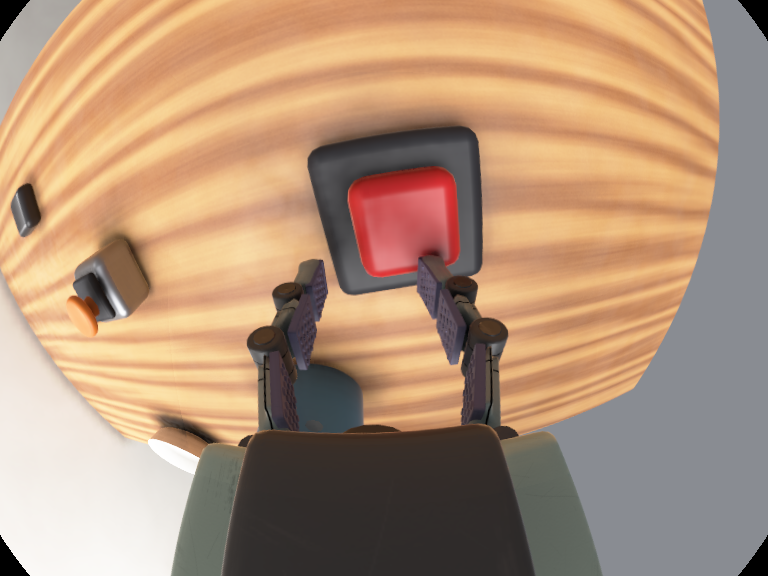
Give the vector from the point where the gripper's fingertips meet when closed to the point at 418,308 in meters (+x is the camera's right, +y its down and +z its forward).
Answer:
(0.032, 0.015, 0.076)

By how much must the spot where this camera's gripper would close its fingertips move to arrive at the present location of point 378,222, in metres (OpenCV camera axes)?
(0.002, -0.034, -0.004)

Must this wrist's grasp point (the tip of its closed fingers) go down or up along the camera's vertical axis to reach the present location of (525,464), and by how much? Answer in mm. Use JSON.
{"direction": "down", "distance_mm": 32}

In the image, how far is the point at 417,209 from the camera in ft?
0.435

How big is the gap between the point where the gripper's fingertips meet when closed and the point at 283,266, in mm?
86

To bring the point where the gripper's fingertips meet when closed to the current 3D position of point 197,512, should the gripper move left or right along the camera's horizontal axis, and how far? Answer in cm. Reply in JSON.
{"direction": "left", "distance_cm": 3.0}

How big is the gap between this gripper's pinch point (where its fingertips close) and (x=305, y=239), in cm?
7.2

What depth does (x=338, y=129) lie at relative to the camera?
5.63 inches

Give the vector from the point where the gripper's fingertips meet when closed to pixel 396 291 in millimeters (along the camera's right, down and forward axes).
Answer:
(14, 2, 66)

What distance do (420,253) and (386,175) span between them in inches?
1.77

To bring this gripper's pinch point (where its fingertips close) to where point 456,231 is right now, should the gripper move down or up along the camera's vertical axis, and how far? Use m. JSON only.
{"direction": "up", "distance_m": 0.032}

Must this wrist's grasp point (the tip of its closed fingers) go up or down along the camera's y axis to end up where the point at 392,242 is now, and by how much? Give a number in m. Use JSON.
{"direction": "up", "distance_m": 0.025}

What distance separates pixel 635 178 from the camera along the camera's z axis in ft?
0.511

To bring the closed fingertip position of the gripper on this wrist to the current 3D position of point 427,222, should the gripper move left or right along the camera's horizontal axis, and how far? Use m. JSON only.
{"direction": "right", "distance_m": 0.027}

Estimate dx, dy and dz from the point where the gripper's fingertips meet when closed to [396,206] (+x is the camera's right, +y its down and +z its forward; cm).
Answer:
(1.1, -4.1, -0.9)

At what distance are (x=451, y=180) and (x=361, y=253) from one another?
2.43 inches

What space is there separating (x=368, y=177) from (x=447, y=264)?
6.5 centimetres

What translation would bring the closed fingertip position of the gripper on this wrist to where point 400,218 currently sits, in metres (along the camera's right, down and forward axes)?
(0.013, -0.036, -0.005)

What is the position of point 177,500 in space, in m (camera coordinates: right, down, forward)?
(-0.630, 0.648, 0.487)

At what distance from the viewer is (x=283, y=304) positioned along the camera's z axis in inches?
4.54
